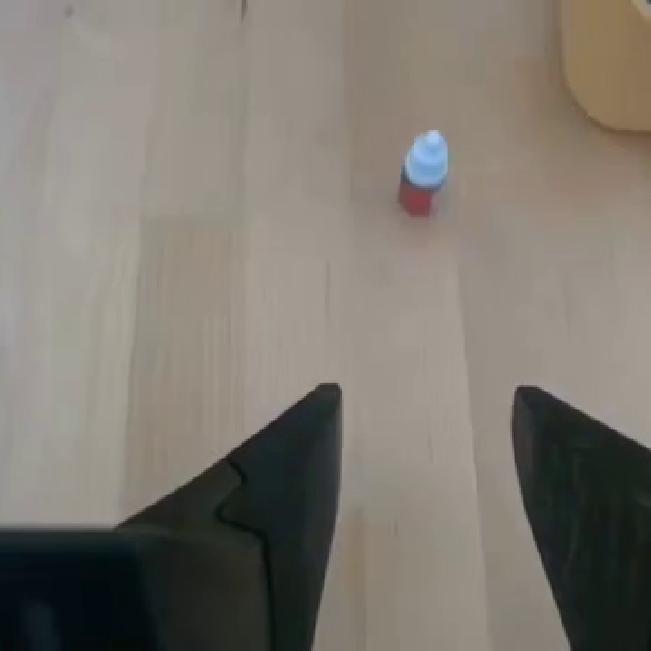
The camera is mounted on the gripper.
Based on this camera view, which vertical direction (up or down) moves the gripper toward the bottle at pixel x=422, y=176? Answer in JSON.
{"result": "up"}
Moving forward 20 centimeters, would the gripper's fingertips go farther than the bottle at pixel x=422, y=176? Answer in JSON.
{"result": true}
